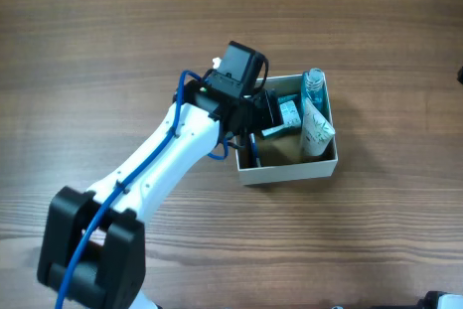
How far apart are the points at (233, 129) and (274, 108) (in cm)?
16.0
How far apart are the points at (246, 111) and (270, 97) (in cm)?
8.7
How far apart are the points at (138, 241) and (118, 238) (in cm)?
2.0
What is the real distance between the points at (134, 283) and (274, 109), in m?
0.389
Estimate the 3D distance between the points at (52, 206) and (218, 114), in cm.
21.6
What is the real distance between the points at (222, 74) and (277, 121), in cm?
16.2
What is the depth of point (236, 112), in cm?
59.8
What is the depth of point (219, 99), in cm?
57.9
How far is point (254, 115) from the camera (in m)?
0.735
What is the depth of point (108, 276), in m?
0.437
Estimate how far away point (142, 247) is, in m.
0.452
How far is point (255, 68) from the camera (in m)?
0.654
